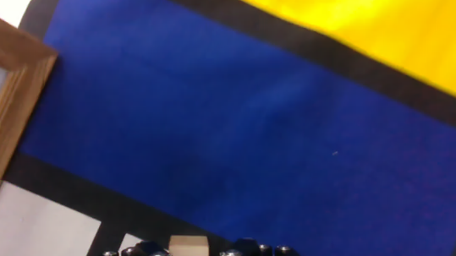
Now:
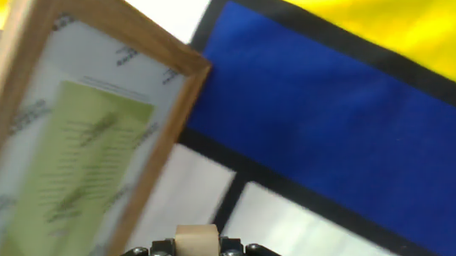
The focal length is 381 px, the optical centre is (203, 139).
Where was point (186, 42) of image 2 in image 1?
[13, 24]
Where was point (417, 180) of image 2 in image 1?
[364, 212]
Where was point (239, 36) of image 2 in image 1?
[99, 12]
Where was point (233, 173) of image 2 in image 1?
[98, 224]
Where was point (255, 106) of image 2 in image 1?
[129, 118]
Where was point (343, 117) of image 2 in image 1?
[257, 127]
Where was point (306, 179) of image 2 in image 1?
[213, 223]
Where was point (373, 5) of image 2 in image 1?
out of view
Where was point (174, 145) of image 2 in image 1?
[1, 186]
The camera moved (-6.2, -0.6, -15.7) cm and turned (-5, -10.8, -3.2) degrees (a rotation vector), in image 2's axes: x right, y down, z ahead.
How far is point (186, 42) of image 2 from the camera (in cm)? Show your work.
In image 1: (13, 24)
Lens distortion: small
With the camera's turn undone = (13, 24) rotated by (5, 10.8, 3.2) degrees = (99, -12)
Disparity in x = 99 - 186 = -87 px
Pixels from centre = 99 - 203 = -104 px
Depth = (focal length * move right - pixels from centre * move ahead) / disparity = (381 * (-6.2) - (-104) * (-15.7)) / (-87) = (-2362.2 - 1632.8) / (-87) = -3995 / (-87) = 45.9 cm
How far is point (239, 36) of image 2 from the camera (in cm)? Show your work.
In image 1: (99, 12)
Lens distortion: small
With the camera's turn undone = (99, 12) rotated by (5, 10.8, 3.2) degrees = (179, -25)
Disparity in y = -25 - 36 = -61 px
Pixels from centre = -25 - 139 = -164 px
Depth = (focal length * move down - pixels from centre * move ahead) / disparity = (381 * (-0.6) - (-164) * (-15.7)) / (-61) = (-228.6 - 2574.8) / (-61) = -2803.4 / (-61) = 46.0 cm
